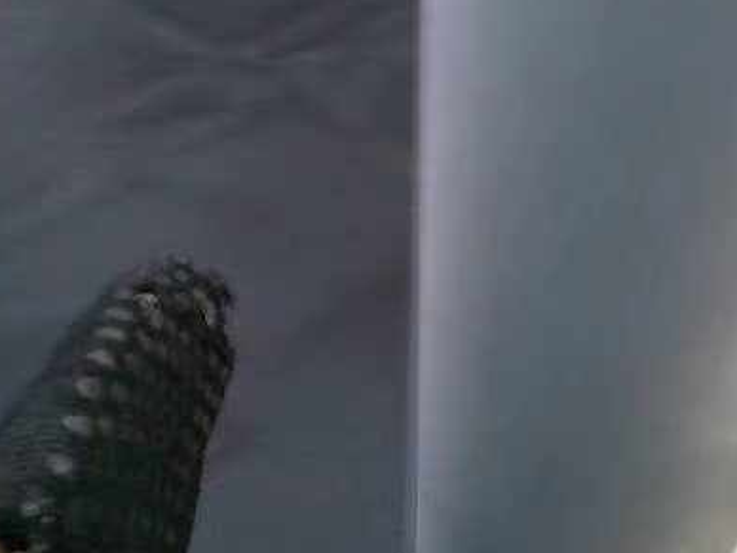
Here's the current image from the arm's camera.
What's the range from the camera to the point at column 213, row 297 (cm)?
Maybe 9.0 cm.
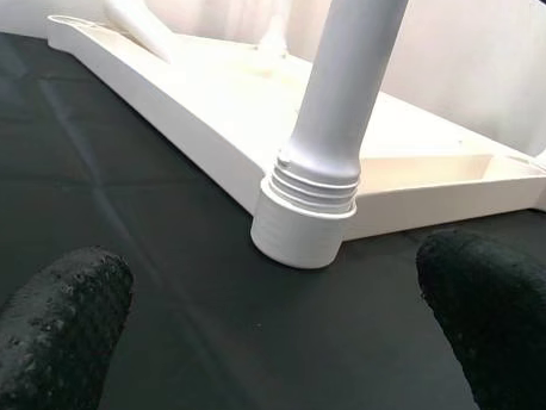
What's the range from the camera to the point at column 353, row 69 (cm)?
Maybe 23.3 cm.
